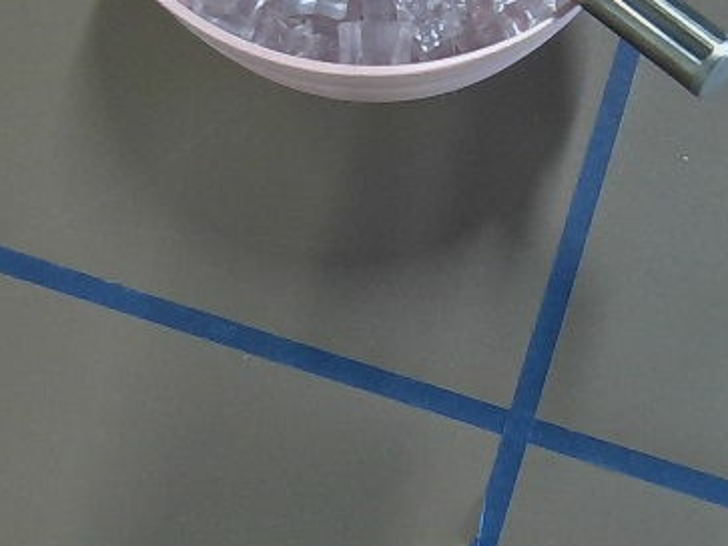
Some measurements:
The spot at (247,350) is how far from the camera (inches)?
14.2 inches.
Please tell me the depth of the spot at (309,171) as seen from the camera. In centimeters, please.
37.4 centimeters.
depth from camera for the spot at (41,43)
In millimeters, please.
388 millimeters.
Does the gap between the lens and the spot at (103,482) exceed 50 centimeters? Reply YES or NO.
NO.
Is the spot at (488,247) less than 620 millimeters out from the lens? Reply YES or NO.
YES.
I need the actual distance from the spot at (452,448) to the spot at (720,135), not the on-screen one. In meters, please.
0.168 meters.
